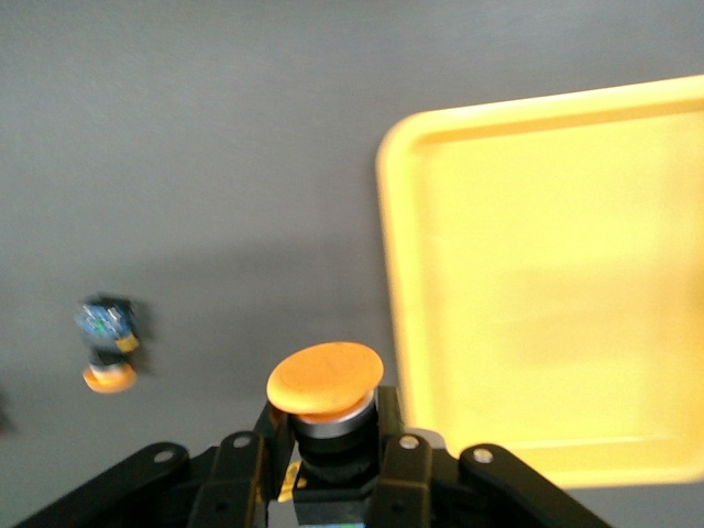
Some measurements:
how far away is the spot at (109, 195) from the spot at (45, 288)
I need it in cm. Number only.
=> 11.9
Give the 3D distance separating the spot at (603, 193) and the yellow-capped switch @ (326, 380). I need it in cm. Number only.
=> 28.8
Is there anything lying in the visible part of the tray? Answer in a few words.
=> No, it looks empty.
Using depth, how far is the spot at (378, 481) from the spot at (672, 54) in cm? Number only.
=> 35.3
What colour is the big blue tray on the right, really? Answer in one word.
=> Yellow
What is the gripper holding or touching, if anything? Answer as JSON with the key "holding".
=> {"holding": "push button with a round orange cap"}
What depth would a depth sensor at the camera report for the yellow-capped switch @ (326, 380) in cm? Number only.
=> 14.1
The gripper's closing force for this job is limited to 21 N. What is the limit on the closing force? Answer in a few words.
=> 21 N
